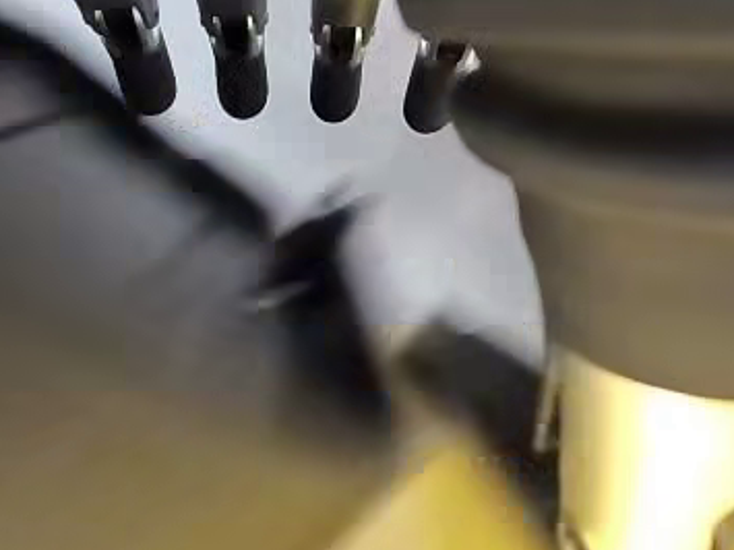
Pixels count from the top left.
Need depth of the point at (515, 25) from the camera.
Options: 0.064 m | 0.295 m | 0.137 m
0.064 m
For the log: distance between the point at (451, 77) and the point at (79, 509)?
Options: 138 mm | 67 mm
138 mm
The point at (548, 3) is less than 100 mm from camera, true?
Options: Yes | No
Yes
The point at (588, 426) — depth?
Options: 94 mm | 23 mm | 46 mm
94 mm
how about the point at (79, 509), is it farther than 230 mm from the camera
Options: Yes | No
No
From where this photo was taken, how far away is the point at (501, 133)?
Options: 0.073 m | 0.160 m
0.073 m
